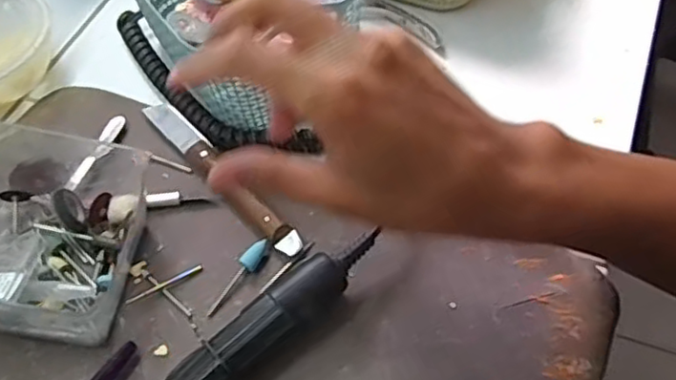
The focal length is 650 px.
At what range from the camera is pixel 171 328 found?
0.349m

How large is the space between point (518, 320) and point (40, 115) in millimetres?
334

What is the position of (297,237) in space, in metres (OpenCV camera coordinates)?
(-0.023, 0.027, 0.370)

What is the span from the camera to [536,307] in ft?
1.126

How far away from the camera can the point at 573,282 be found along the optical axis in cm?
34.9

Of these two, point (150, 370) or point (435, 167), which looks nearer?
point (435, 167)

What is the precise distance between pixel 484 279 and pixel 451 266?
0.019 m

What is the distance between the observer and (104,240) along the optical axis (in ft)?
1.175

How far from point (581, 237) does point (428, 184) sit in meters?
0.086

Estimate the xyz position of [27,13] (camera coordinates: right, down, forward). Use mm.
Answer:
(-214, -121, 450)

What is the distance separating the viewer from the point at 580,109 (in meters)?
0.421

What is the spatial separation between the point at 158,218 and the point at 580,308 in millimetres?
242

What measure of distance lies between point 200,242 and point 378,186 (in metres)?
0.148

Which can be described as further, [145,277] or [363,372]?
[145,277]

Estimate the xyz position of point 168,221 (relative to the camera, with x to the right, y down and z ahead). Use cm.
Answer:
(-10.0, 1.8, 38.7)

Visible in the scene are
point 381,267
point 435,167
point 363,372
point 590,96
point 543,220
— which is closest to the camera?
point 435,167

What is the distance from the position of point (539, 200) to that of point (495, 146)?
0.031 m

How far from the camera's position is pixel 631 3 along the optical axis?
468 millimetres

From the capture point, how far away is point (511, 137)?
0.279 metres

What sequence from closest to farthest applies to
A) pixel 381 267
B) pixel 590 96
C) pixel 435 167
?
1. pixel 435 167
2. pixel 381 267
3. pixel 590 96

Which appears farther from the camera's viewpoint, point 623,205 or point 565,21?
point 565,21

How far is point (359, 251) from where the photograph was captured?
345 millimetres

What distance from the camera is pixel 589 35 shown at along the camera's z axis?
45.5 cm
